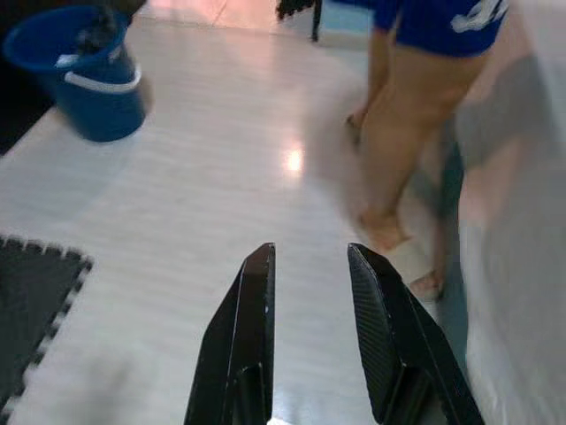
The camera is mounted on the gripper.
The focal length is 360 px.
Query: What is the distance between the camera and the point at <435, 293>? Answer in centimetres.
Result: 81.5 cm
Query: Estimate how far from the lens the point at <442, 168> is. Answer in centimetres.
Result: 102.1 cm
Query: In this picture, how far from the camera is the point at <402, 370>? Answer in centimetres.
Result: 6.7 cm
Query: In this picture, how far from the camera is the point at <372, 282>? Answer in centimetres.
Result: 8.7 cm
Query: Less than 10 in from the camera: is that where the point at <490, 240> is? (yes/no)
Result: no
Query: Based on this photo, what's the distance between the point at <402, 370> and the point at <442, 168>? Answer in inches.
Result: 41.5 in
